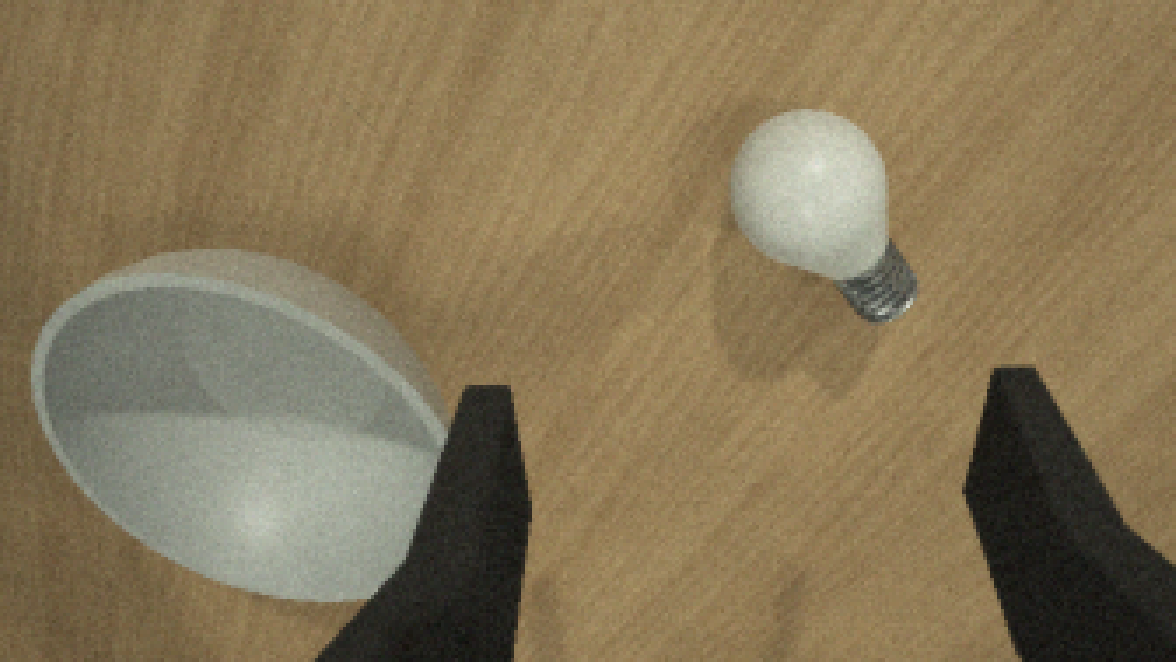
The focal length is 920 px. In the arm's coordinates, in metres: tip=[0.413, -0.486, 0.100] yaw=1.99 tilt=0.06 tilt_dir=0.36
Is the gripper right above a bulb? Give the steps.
Bulb: pixel (824, 208)
Spot straight below the gripper: (723, 178)
Gap right in the picture: about 0.015 m
Gap up in the picture: about 0.010 m (measured parallel to the ground, though from here the point appears below the landing spot)
Picture right, in the arm's axes = (cos(yaw), sin(yaw)) = (cos(1.99), sin(1.99)) = (-0.407, 0.913)
Picture up, in the arm's axes = (-sin(yaw), cos(yaw)) = (-0.913, -0.407)
Move = gap right * picture right + gap up * picture up = 0.015 * (-0.407, 0.913) + 0.010 * (-0.913, -0.407) = (-0.015, 0.010) m
Goal = tip + move = (0.413, -0.486) + (-0.015, 0.010) = (0.398, -0.476) m
Length of the move = sqrt((-0.015)^2 + 0.010^2) = 0.018 m
Lined up (within 0.02 m)? 0.018 < 0.02, so yes
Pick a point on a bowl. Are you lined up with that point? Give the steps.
Bowl: pixel (243, 422)
Spot straight below the gripper: (723, 178)
Gap right in the picture: about -0.118 m
Gap up in the picture: about -0.061 m
Picture right, in the arm's axes = (cos(yaw), sin(yaw)) = (cos(1.99), sin(1.99)) = (-0.407, 0.913)
Picture up, in the arm's axes = (-sin(yaw), cos(yaw)) = (-0.913, -0.407)
Move = gap right * picture right + gap up * picture up = -0.118 * (-0.407, 0.913) + (-0.061) * (-0.913, -0.407) = (0.104, -0.083) m
Goal = tip + move = (0.413, -0.486) + (0.104, -0.083) = (0.517, -0.569) m
Length of the move = sqrt(0.104^2 + (-0.083)^2) = 0.133 m
Lined up (within 0.02 m)? 0.133 >= 0.02, so no
